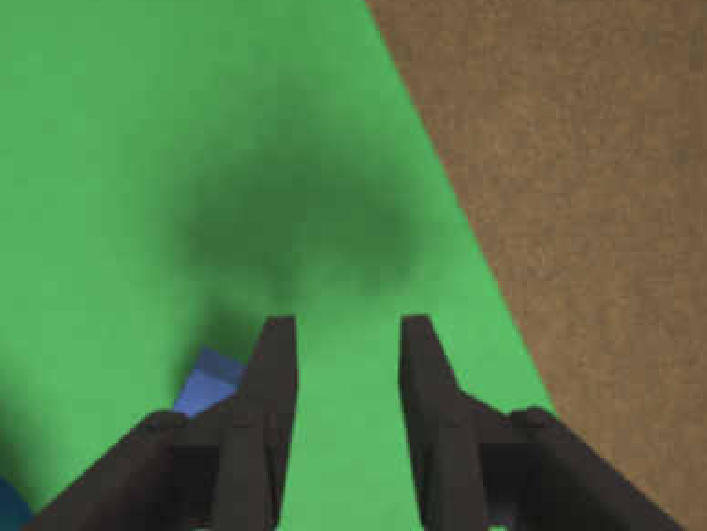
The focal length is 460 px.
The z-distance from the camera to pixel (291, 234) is 15cm.
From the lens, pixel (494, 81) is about 90cm away.
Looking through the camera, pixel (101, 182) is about 13cm away.
